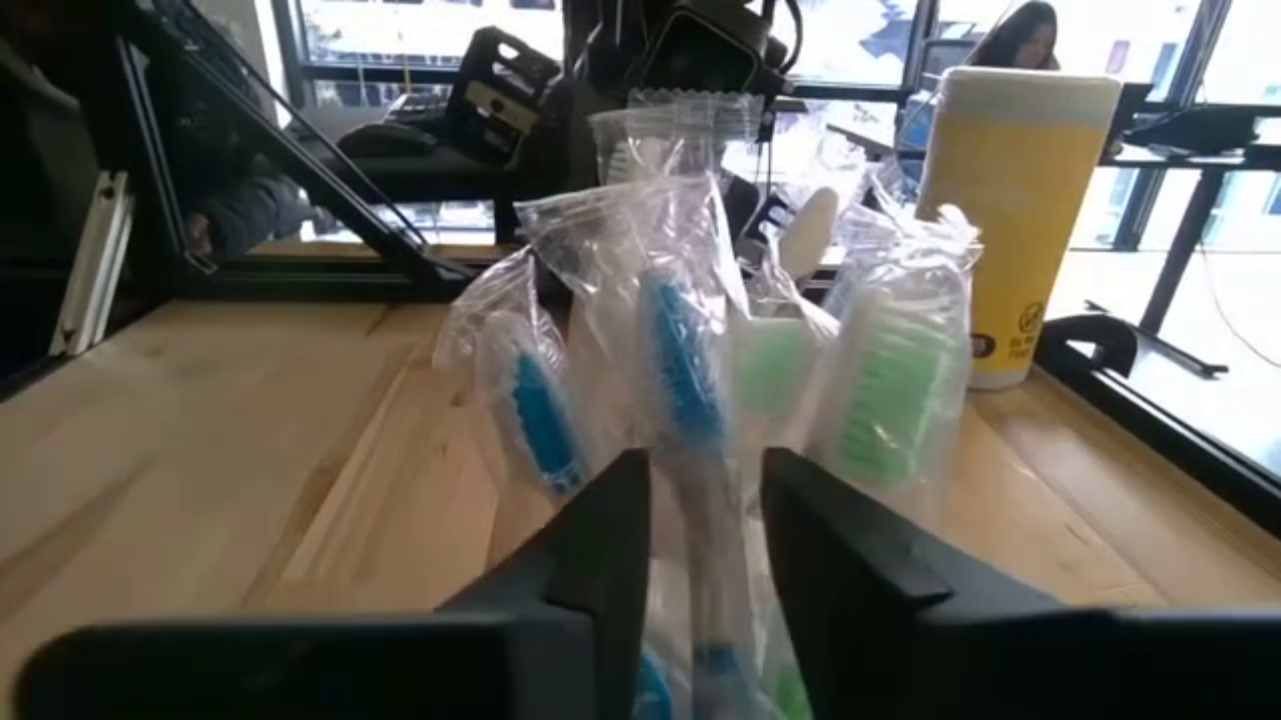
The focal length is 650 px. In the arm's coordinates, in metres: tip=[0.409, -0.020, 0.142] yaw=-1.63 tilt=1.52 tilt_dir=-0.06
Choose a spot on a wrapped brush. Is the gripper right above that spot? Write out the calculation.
Wrapped brush: at (681, 409)
Where the gripper would land: (705, 609)
Gap right in the image ≈ -0.006 m
Gap up in the image ≈ 0.016 m
Image right, in the arm's axes = (cos(yaw), sin(yaw)) = (cos(-1.63), sin(-1.63)) = (-0.059, -0.998)
Image up, in the arm's axes = (-sin(yaw), cos(yaw)) = (0.998, -0.059)
Move = gap right × image right + gap up × image up = -0.006 × (-0.059, -0.998) + 0.016 × (0.998, -0.059) = (0.016, 0.005) m
New position = tip + move = (0.409, -0.020) + (0.016, 0.005) = (0.425, -0.015) m
Distance to move = √(0.016² + 0.005²) = 0.017 m
Lined up (within 0.02 m)? 0.017 < 0.02, so yes
